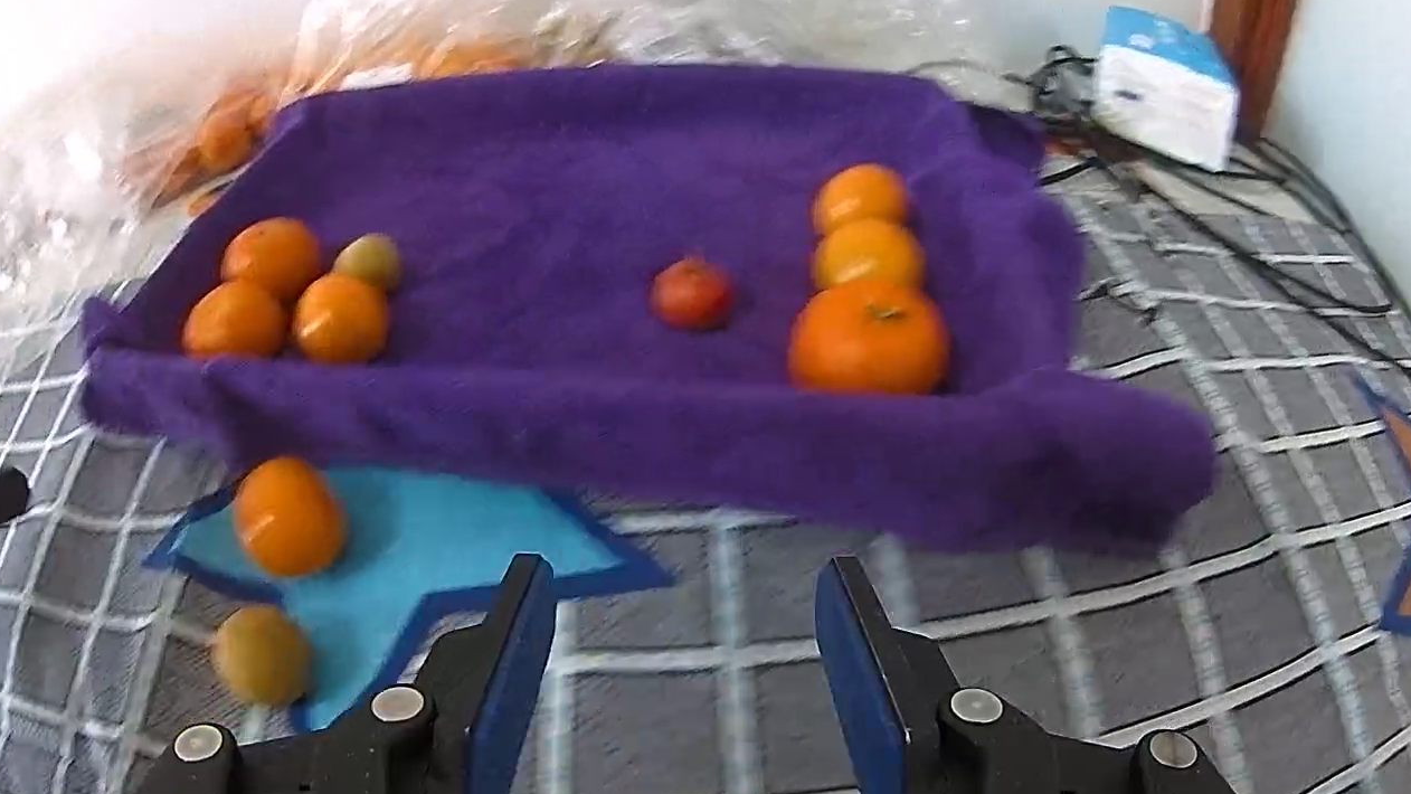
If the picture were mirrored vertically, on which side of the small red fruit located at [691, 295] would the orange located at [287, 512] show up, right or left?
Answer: left
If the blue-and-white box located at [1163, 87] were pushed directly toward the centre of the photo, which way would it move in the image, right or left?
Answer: left
